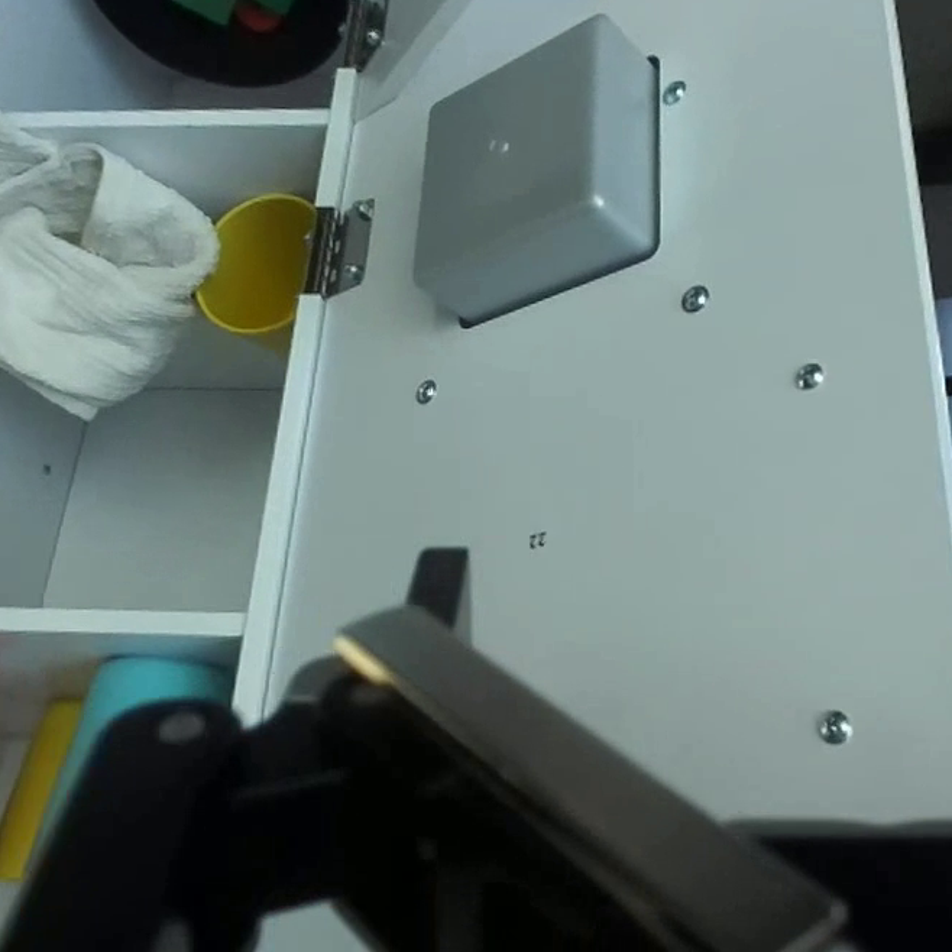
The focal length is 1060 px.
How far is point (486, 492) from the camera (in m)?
0.353
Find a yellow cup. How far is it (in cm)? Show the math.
Position in the image: (246, 295)
Edges: (238, 335), (271, 195)
Apparent size = √((271 − 238)² + (335 − 195)²) = 144 px
Actual size ≈ 7.3 cm
Distance = focal length × actual size ÷ apparent size = 1060 × 7.3 ÷ 144 = 53.7 cm
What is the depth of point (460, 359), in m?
0.387
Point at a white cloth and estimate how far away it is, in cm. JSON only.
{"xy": [48, 252], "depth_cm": 53.2}
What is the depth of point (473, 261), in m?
0.359
